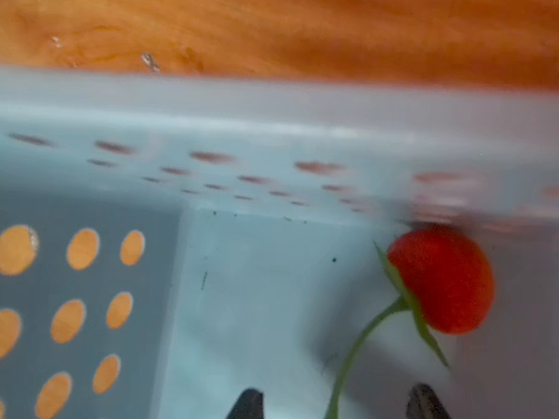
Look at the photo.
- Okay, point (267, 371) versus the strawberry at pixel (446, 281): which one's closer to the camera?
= strawberry at pixel (446, 281)
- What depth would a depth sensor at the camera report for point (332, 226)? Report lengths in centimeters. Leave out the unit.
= 12.3
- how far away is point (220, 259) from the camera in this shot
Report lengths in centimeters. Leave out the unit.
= 13.4
